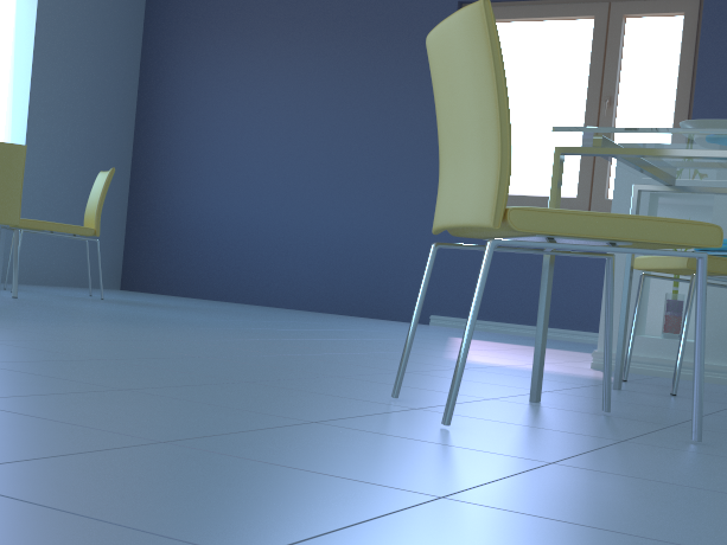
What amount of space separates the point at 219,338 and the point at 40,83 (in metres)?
4.10

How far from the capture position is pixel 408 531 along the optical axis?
3.13ft

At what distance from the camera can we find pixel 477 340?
4.94m

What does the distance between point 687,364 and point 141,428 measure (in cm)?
247

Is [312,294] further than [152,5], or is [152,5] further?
[152,5]

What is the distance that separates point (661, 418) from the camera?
2153 millimetres

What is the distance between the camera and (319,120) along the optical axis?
22.6 feet

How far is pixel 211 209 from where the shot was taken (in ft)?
23.9

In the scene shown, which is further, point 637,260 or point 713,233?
point 637,260

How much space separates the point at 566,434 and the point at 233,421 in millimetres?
575

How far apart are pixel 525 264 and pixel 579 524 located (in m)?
5.13

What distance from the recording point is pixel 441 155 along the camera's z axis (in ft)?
6.54

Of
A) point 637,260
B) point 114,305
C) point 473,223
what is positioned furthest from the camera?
point 114,305

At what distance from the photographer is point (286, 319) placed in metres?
5.32

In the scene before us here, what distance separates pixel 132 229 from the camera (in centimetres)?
762

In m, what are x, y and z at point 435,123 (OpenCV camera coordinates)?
(0.44, -0.91, 6.46)

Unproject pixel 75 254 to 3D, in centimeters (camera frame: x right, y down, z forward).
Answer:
(-196, -12, 725)

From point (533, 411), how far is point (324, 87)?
5063mm

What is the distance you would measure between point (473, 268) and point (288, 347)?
3.16m

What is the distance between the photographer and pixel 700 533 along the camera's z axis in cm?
106

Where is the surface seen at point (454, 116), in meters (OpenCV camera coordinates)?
(0.16, -0.28, 1.87)

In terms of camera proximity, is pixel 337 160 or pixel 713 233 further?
pixel 337 160

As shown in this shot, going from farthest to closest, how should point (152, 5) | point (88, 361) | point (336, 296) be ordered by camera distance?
point (152, 5)
point (336, 296)
point (88, 361)
